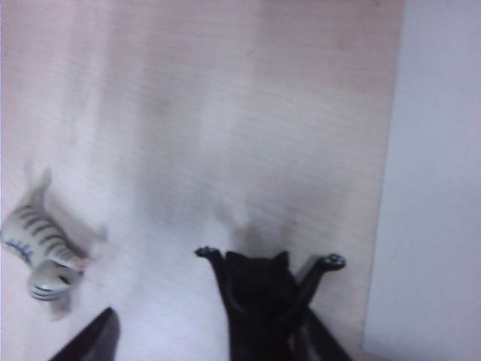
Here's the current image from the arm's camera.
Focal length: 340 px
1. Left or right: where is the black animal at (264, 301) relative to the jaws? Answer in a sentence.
Horizontally, the black animal at (264, 301) is offset from the gripper to the right.
